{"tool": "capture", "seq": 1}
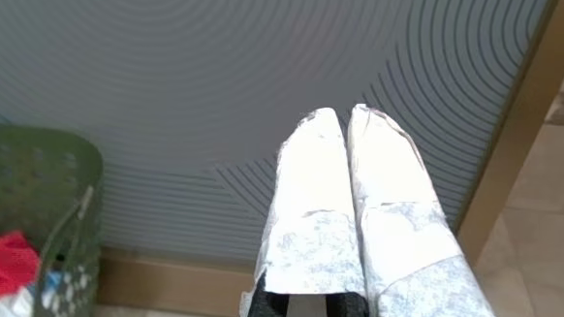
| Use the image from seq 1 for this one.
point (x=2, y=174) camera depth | 0.77m |
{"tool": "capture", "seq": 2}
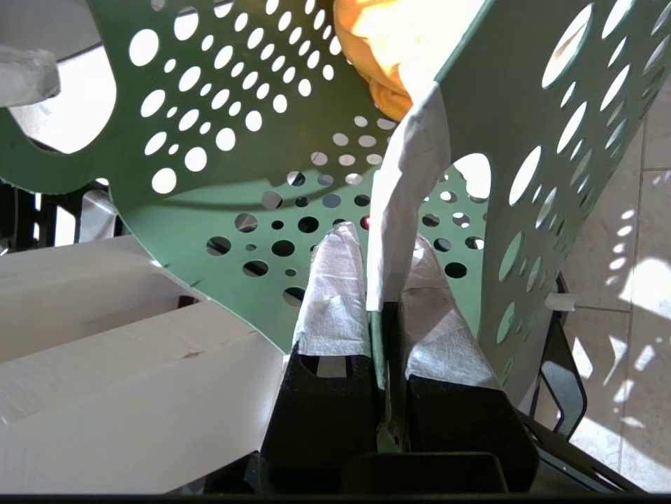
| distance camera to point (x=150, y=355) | 0.25m |
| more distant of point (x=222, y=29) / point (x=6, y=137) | point (x=222, y=29) |
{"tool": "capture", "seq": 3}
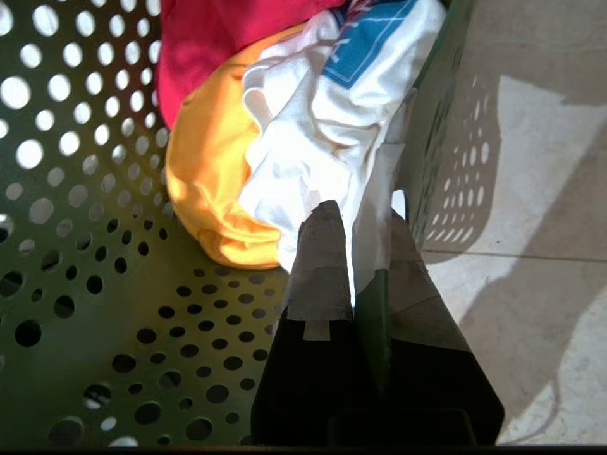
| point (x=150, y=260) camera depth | 0.35m |
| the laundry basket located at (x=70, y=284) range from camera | 0.28m |
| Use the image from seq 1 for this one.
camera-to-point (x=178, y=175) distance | 0.76m |
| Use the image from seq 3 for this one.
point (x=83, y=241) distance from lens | 0.29m |
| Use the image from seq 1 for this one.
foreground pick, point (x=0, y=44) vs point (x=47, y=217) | point (x=0, y=44) |
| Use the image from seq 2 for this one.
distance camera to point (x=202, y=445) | 0.29m |
